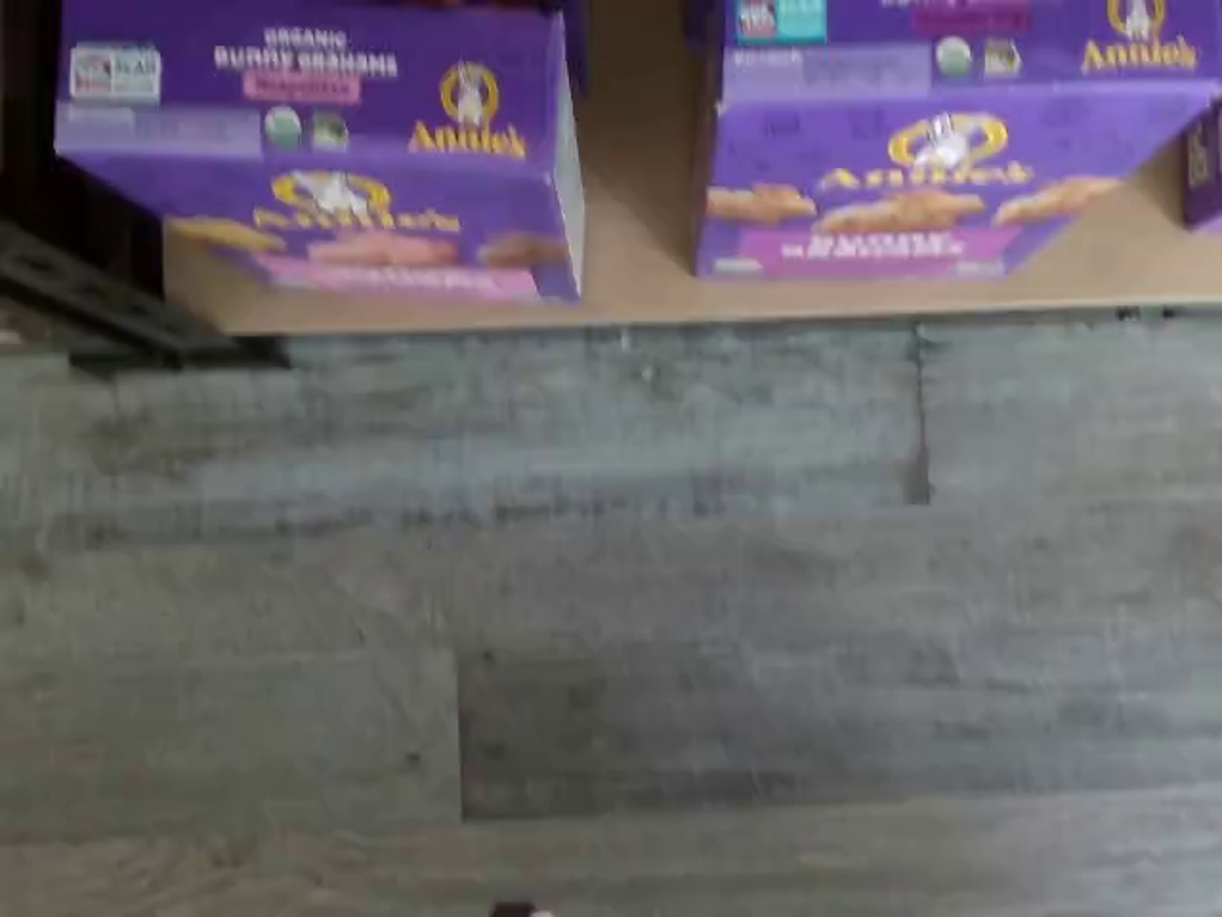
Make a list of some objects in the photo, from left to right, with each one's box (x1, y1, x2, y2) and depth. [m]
purple cracker box: [55, 0, 584, 300], 0.316 m
purple cracker box: [697, 0, 1220, 279], 0.341 m

